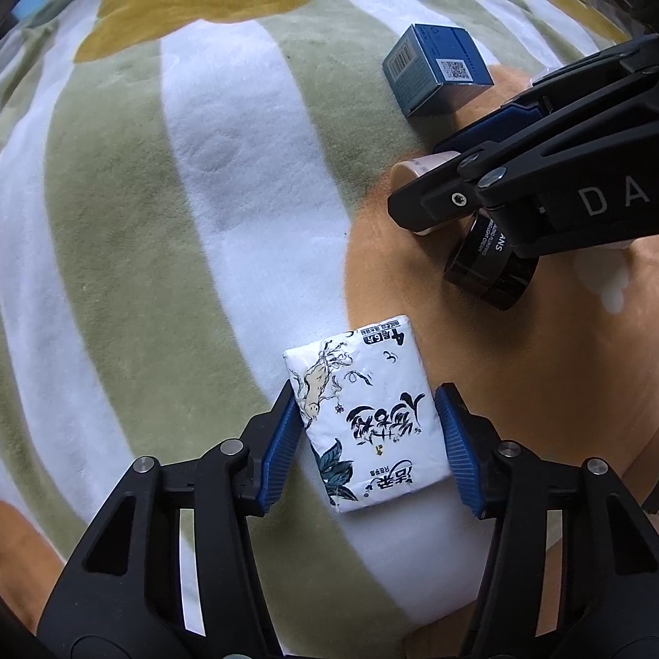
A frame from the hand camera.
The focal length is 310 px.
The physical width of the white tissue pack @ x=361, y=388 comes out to 0.043 m.
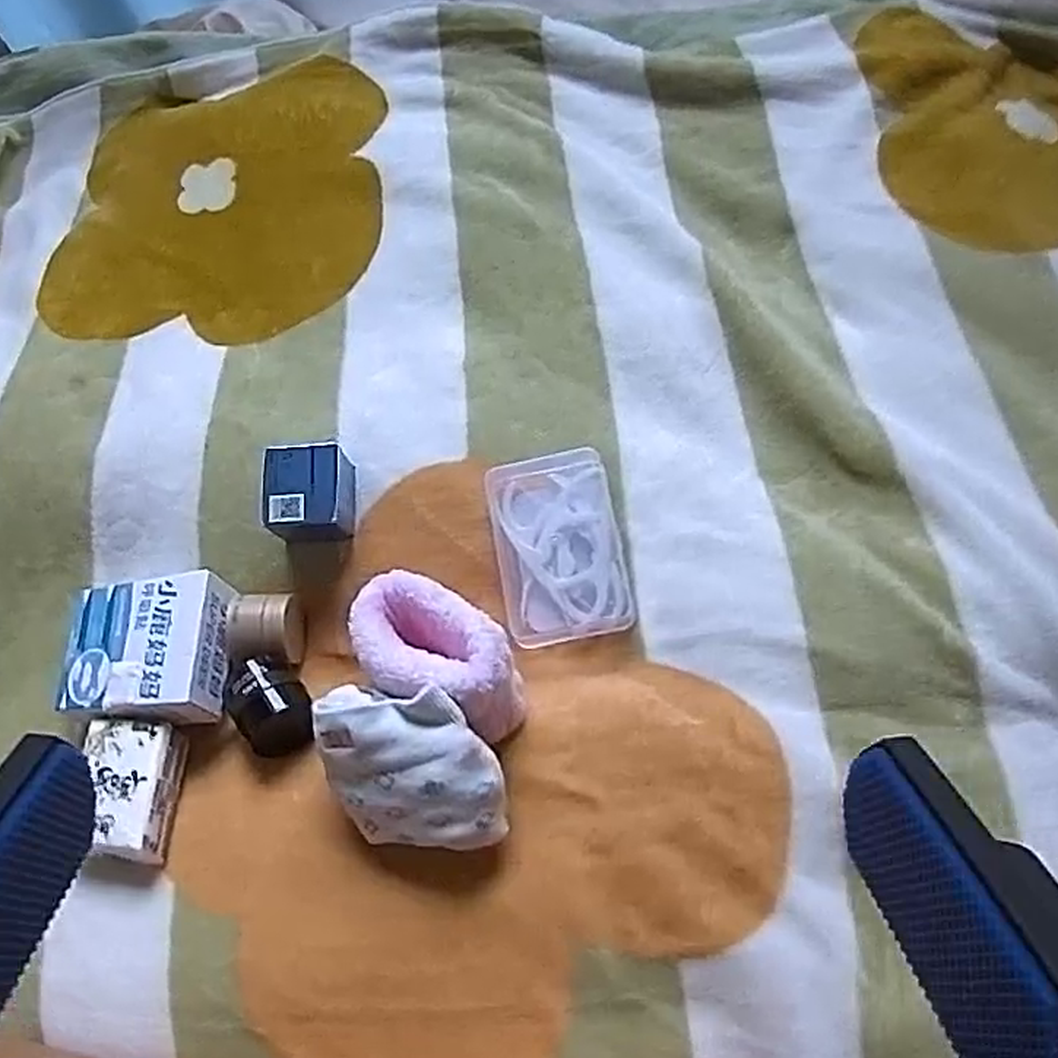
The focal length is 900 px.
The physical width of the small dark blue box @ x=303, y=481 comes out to 0.042 m.
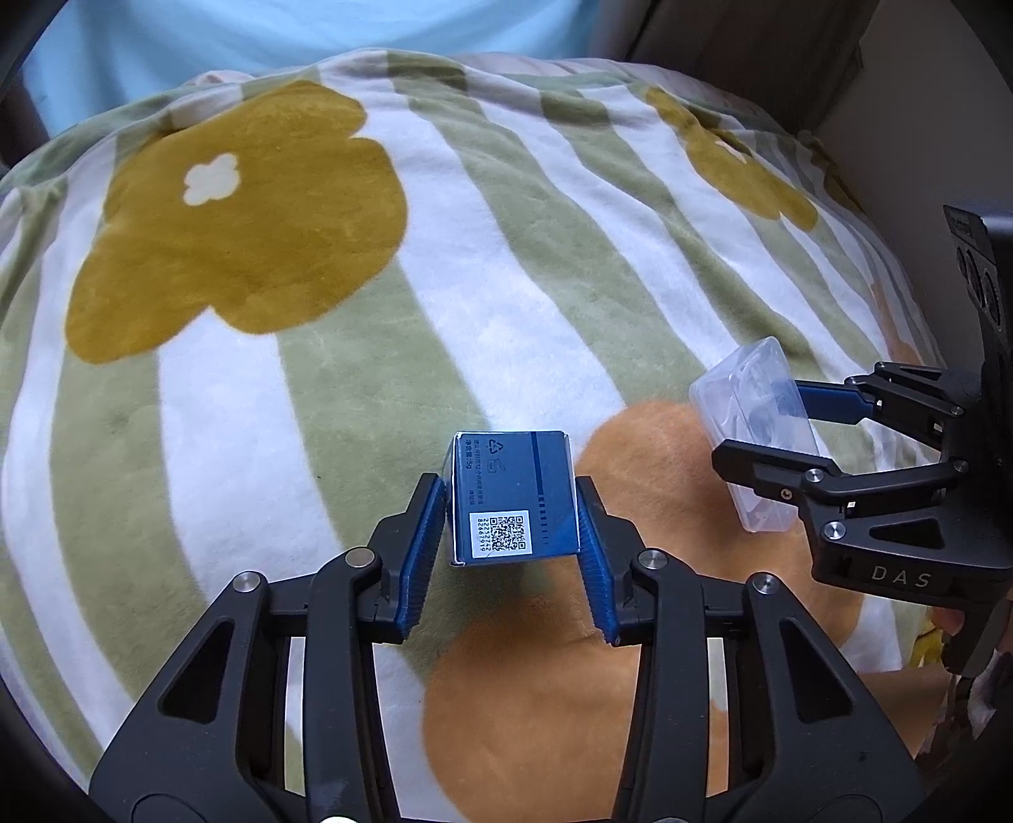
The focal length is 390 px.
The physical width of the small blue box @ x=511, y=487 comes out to 0.035 m.
